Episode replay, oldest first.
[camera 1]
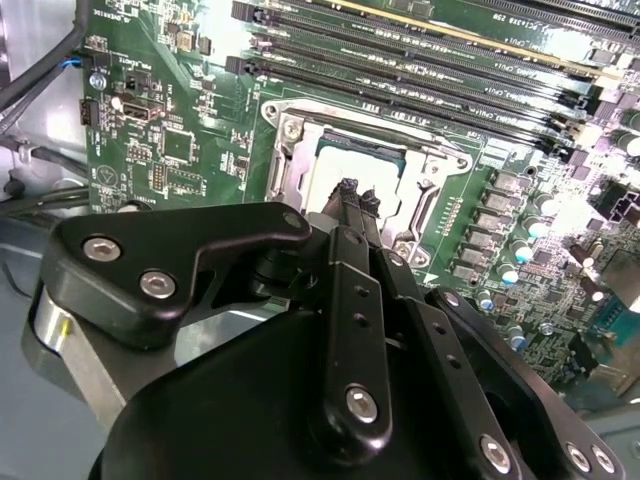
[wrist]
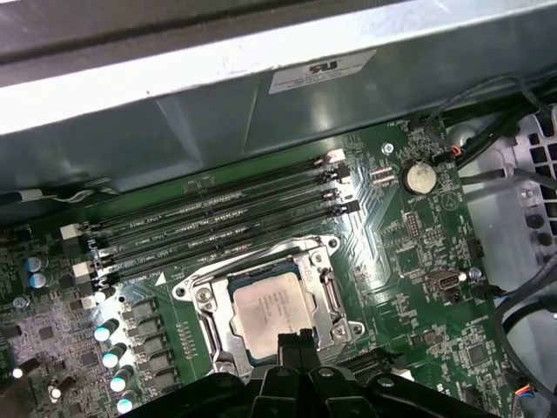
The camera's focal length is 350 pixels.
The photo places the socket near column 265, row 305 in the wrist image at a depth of 19.8 cm.
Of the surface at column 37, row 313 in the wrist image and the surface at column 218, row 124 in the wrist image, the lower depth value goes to the surface at column 218, row 124 in the wrist image.
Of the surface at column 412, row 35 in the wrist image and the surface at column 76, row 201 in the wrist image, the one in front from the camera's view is the surface at column 412, row 35 in the wrist image.
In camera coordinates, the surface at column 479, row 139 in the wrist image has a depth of 23.7 cm.
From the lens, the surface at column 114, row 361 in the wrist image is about 18.5 cm away.
